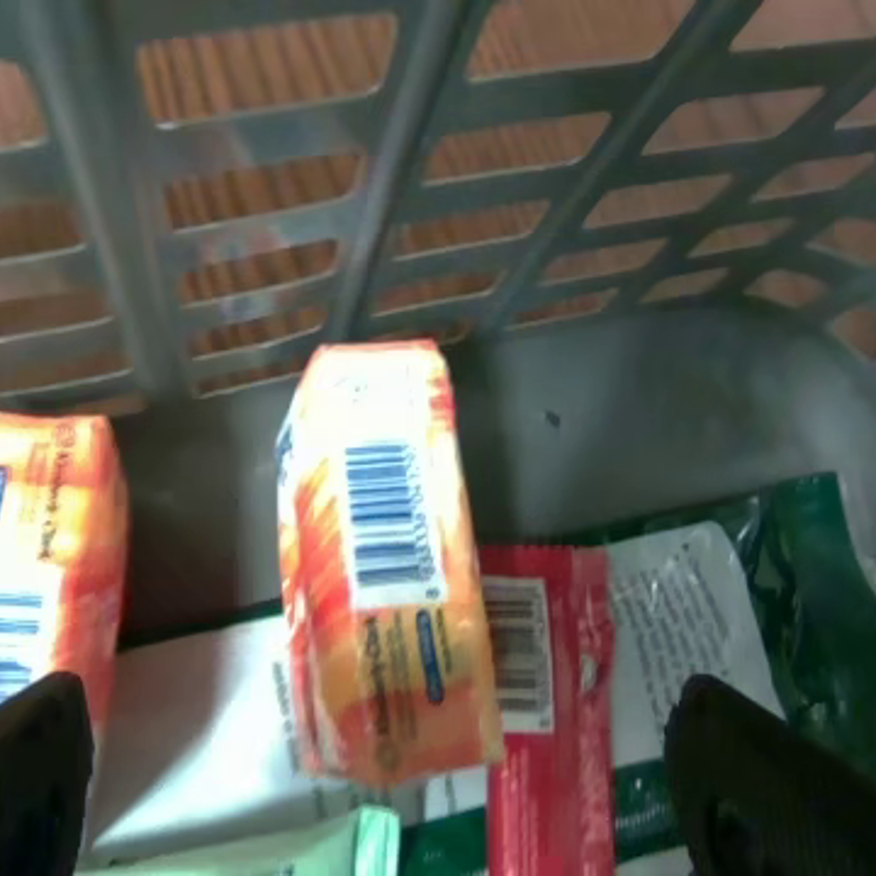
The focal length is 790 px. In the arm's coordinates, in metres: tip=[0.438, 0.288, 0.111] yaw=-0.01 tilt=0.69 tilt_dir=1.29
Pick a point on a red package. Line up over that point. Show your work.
Red package: at (543, 582)
Spot straight below the gripper: (322, 689)
Gap right in the image ≈ 0.056 m
Gap up in the image ≈ 0.019 m
Image right, in the arm's axes = (cos(yaw), sin(yaw)) = (cos(-0.01), sin(-0.01)) = (1.000, -0.010)
Image up, in the arm's axes = (-sin(yaw), cos(yaw)) = (0.010, 1.000)
Move = gap right · image right + gap up · image up = 0.056 · (1.000, -0.010) + 0.019 · (0.010, 1.000) = (0.056, 0.018) m
New position = tip + move = (0.438, 0.288) + (0.056, 0.018) = (0.494, 0.306) m
Length of the move = √(0.056² + 0.018²) = 0.059 m
Lined up before moving (within 0.02 m)? 0.059 ≥ 0.02, so no
